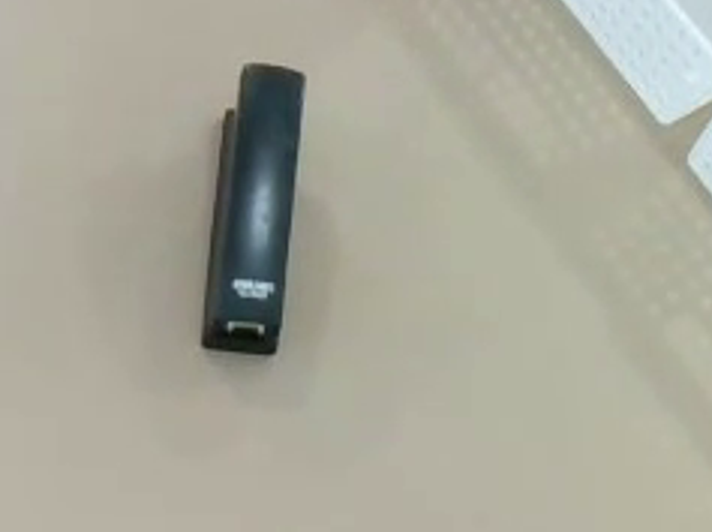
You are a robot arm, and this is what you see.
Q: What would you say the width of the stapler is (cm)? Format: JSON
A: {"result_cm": 3.4}
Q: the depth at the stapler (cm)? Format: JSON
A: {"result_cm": 43.5}
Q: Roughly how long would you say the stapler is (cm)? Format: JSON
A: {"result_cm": 12.0}
